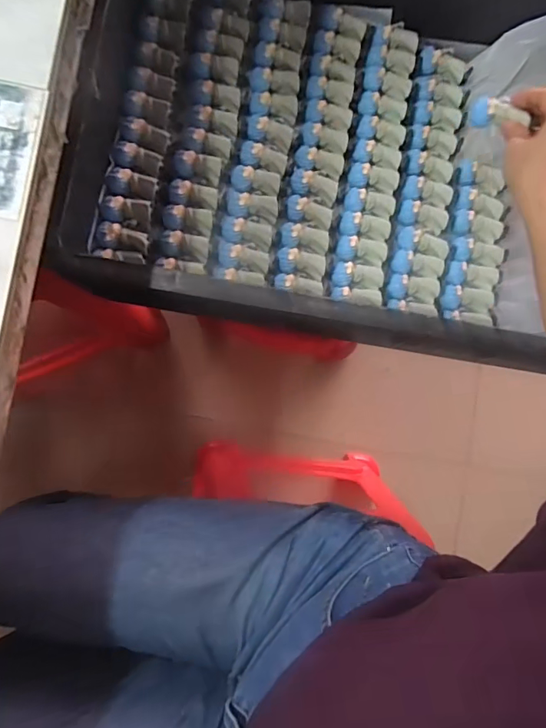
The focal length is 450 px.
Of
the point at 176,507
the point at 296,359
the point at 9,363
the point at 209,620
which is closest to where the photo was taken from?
the point at 9,363

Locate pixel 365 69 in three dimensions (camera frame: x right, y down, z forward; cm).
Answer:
(11.1, -34.6, 53.8)

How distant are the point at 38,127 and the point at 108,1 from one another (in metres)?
0.269

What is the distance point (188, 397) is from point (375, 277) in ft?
2.202

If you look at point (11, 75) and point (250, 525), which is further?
point (250, 525)

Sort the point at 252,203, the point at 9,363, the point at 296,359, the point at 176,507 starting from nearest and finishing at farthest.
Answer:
the point at 9,363 → the point at 176,507 → the point at 252,203 → the point at 296,359

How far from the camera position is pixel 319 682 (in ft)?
0.963

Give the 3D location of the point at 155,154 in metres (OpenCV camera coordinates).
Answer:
(-0.123, -0.221, 0.494)

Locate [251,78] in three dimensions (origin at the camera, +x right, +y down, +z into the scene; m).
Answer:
(-0.023, -0.322, 0.524)

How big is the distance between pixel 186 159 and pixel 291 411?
63.9 centimetres

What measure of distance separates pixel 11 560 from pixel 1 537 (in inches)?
0.96

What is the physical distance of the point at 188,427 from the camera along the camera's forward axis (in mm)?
1067

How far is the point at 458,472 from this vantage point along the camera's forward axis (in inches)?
43.03

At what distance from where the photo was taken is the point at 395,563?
410 mm

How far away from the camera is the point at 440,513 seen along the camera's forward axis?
111.2 cm

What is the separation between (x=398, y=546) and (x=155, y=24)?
606mm

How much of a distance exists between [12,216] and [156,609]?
0.328 meters

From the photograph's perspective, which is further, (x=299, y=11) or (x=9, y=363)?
(x=299, y=11)

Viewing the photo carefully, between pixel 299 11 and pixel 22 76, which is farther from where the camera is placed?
pixel 299 11

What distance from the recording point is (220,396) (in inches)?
41.88

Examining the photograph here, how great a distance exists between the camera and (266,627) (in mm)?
403

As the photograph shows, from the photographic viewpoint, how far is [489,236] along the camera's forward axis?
51.5 centimetres

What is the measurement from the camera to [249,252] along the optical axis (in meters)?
0.488
